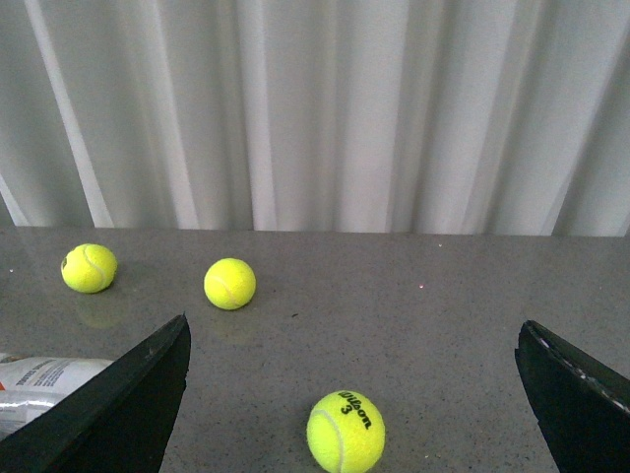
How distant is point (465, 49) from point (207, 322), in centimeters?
Around 53.0 centimeters, point to point.

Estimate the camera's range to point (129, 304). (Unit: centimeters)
I'd say 53.4 centimeters.

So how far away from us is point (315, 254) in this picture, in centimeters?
It's roughly 64.8 centimeters from the lens.

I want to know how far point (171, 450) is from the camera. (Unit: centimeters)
It's roughly 35.8 centimeters from the lens.

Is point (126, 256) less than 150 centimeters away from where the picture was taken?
yes

